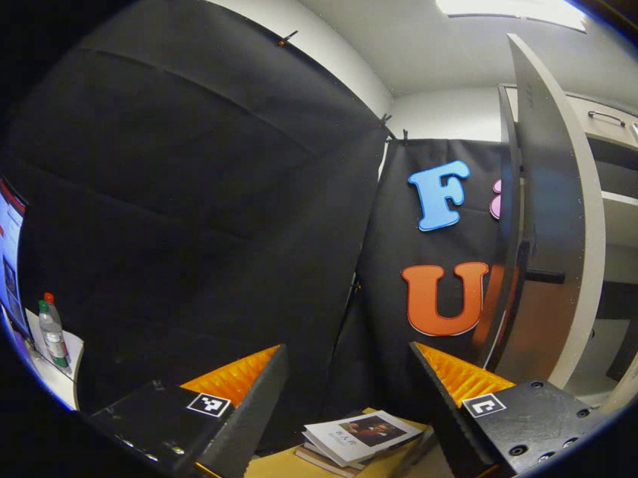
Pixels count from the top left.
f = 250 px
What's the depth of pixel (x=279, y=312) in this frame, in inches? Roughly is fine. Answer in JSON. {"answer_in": 29}
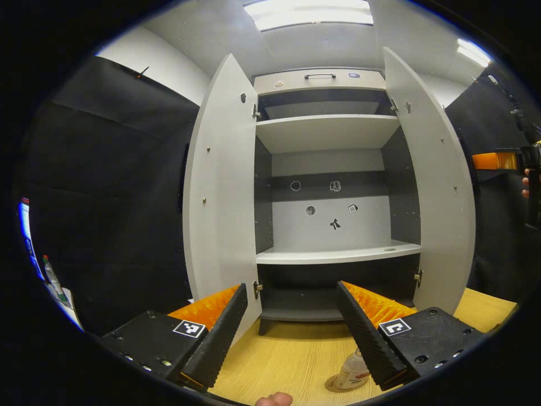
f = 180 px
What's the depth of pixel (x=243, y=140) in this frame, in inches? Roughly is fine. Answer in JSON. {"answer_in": 17}
